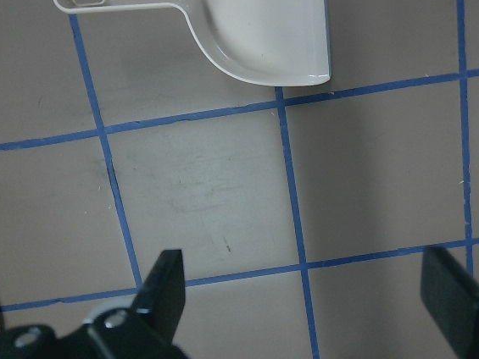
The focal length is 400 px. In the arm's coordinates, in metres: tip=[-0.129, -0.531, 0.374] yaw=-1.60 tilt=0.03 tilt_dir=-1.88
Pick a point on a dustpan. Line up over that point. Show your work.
Dustpan: pixel (259, 20)
Going straight down, the gripper lands at: (281, 124)
Offset right in the image ≈ -0.024 m
Offset up in the image ≈ 0.129 m
Image right, in the arm's axes = (cos(yaw), sin(yaw)) = (cos(-1.60), sin(-1.60)) = (-0.029, -1.000)
Image up, in the arm's axes = (-sin(yaw), cos(yaw)) = (1.000, -0.029)
Move = offset right · image right + offset up · image up = -0.024 · (-0.029, -1.000) + 0.129 · (1.000, -0.029) = (0.130, 0.020) m
New position = tip + move = (-0.129, -0.531) + (0.130, 0.020) = (0.001, -0.511) m
Distance to move = √(0.130² + 0.020²) = 0.132 m
Lined up already (within 0.02 m)? 0.132 ≥ 0.02, so no
